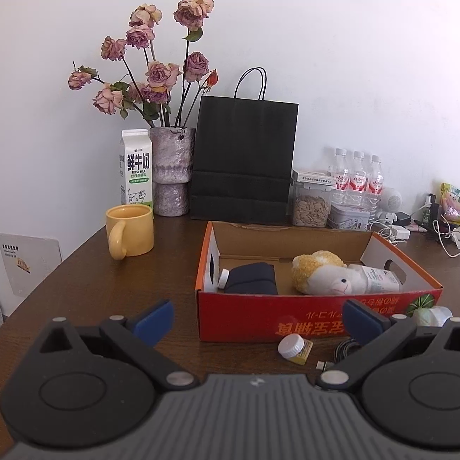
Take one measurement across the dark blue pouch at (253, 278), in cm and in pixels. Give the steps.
Actual size ≈ 6.6 cm
Endpoints: (228, 277), (275, 279)
Apparent size = √((275 − 228)² + (279 − 277)²) = 47 px
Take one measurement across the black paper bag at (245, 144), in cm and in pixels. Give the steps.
Actual size ≈ 24.6 cm
Endpoints: (195, 139), (293, 150)
Apparent size = √((293 − 195)² + (150 − 139)²) = 99 px
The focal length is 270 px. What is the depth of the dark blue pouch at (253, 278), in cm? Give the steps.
Depth = focal length × actual size ÷ apparent size = 270 × 6.6 ÷ 47 = 37.9 cm
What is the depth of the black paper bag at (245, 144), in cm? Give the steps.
Depth = focal length × actual size ÷ apparent size = 270 × 24.6 ÷ 99 = 67.1 cm
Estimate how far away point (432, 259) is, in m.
0.57
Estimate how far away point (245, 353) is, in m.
0.27
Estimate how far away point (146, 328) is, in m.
0.10
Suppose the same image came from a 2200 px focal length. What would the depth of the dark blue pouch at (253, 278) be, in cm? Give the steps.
Depth = focal length × actual size ÷ apparent size = 2200 × 6.6 ÷ 47 = 308.9 cm
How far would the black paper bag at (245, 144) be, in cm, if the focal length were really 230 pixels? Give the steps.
Depth = focal length × actual size ÷ apparent size = 230 × 24.6 ÷ 99 = 57.2 cm
